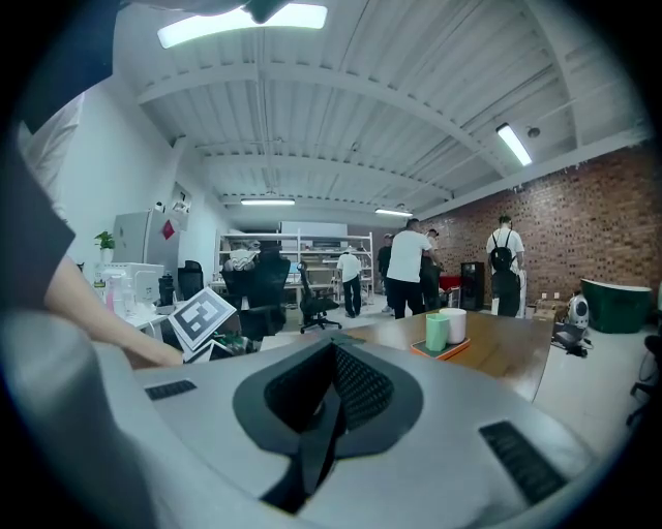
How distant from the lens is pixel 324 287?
3.595 meters

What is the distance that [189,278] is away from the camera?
1765 mm

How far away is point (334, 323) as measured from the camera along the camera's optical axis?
109.94 inches

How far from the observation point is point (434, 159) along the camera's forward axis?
7.277 feet

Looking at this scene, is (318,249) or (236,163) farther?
(318,249)

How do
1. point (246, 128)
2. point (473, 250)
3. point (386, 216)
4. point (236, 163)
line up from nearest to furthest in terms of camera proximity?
point (246, 128) < point (236, 163) < point (473, 250) < point (386, 216)

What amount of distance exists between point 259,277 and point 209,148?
7.485ft

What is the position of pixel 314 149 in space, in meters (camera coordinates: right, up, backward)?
(-0.253, 1.806, -2.178)

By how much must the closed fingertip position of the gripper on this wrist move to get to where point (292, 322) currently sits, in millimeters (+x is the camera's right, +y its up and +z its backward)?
(-746, -1141, -2785)

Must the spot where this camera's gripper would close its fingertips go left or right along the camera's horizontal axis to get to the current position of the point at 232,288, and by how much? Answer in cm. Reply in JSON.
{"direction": "left", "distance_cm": 111.3}

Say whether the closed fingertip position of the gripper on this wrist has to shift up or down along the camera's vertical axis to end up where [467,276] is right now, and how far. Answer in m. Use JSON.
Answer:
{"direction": "down", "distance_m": 0.275}

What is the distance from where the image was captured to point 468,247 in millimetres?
2991

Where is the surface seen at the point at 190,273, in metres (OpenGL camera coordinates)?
(-1.996, -0.163, -1.788)

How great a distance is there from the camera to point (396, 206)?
421.2 centimetres

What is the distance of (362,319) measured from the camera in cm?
301.8

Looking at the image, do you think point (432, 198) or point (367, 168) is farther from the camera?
point (432, 198)

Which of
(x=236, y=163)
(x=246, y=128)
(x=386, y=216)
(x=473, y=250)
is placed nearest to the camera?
(x=246, y=128)

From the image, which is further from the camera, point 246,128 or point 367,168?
point 367,168

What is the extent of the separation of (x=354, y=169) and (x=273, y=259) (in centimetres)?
223.0

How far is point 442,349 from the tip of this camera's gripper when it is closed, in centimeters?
47.4

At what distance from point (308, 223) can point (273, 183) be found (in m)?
1.338

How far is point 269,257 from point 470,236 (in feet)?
13.762

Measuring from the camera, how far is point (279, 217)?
3810 mm

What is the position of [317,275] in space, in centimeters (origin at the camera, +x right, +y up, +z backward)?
(-33.2, -32.5, -374.1)

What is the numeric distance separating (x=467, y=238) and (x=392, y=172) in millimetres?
2371

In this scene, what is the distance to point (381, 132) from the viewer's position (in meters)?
1.804

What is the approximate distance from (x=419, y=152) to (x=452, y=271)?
2.878 m
